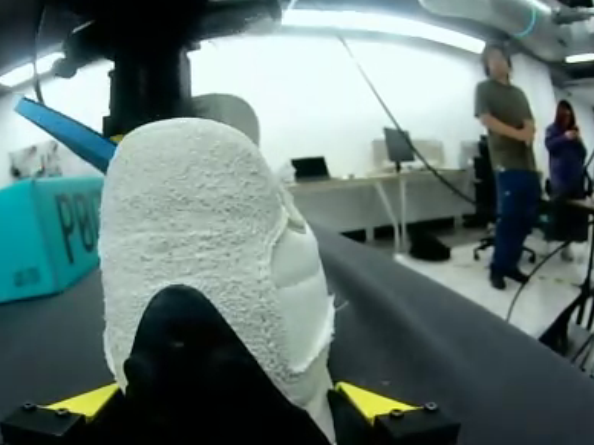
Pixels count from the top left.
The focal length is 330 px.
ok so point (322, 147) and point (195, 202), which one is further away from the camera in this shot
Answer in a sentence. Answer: Of point (322, 147) and point (195, 202), the one farther from the camera is point (322, 147).
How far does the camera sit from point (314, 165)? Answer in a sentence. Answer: The picture puts point (314, 165) at a depth of 3073 millimetres.
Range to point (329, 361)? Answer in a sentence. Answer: Point (329, 361) is at a depth of 166 millimetres.
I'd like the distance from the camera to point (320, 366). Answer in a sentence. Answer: Seen from the camera, point (320, 366) lies at a depth of 91 millimetres.
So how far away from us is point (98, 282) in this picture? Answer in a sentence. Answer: From the lens, point (98, 282) is about 367 millimetres away.
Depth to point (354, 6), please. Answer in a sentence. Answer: Point (354, 6) sits 2729 millimetres from the camera.
